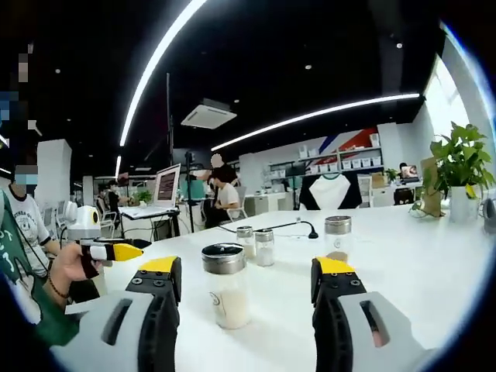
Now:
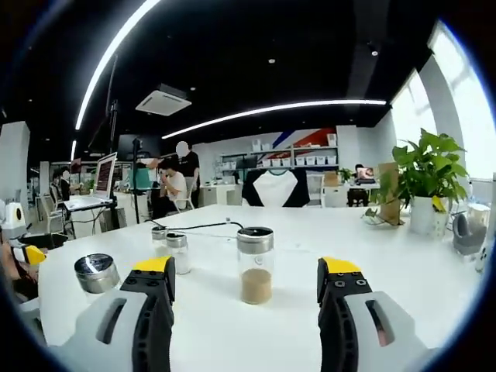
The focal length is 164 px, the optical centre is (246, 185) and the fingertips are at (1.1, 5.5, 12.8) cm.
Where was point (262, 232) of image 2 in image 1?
[343, 218]
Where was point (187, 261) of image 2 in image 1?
[272, 254]
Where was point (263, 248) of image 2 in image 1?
[344, 229]
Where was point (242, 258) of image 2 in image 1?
[329, 240]
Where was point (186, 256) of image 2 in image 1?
[271, 250]
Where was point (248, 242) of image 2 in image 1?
[334, 225]
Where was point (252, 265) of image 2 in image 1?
[332, 248]
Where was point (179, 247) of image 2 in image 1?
[266, 242]
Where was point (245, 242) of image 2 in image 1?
[332, 225]
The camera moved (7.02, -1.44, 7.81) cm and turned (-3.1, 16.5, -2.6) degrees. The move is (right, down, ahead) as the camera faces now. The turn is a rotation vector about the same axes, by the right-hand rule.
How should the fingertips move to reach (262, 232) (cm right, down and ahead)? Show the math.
In image 1: (343, 218)
Lens distortion: too large to triangulate
Estimated depth ≈ 22.5 cm
Right of the camera ≈ 2.3 cm
Down from the camera ≈ 6.7 cm
Offset = (right, down, depth) − fingertips = (2.3, 6.7, 22.5) − (1.1, 5.5, 12.8) = (1.2, 1.2, 9.7) cm
Between the fingers? no
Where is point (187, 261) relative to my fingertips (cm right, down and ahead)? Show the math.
In image 1: (272, 254)
Lens distortion: too large to triangulate
Estimated depth ≈ 30.3 cm
Right of the camera ≈ -12.4 cm
Down from the camera ≈ 16.0 cm
Offset = (right, down, depth) − fingertips = (-12.4, 16.0, 30.3) − (1.1, 5.5, 12.8) = (-13.5, 10.5, 17.5) cm
Between the fingers? no
